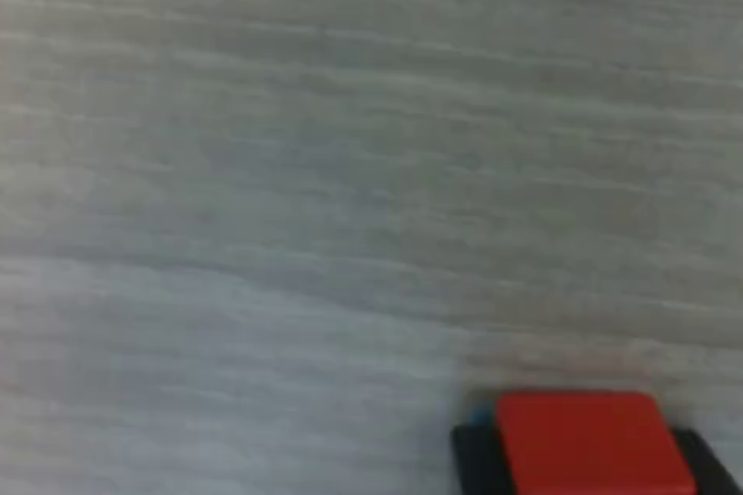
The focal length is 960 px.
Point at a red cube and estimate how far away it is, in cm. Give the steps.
Location: (594, 456)
Opposite edges: (508, 458), (682, 458)
Span in pixels = 682 - 508 = 174 px
Real span ≈ 2.5 cm
Depth = focal length · real span / span in pixels = 960 · 2.5 / 174 = 13.8 cm
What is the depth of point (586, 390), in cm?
16.2
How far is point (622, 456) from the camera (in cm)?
14.3
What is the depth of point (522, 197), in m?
0.152
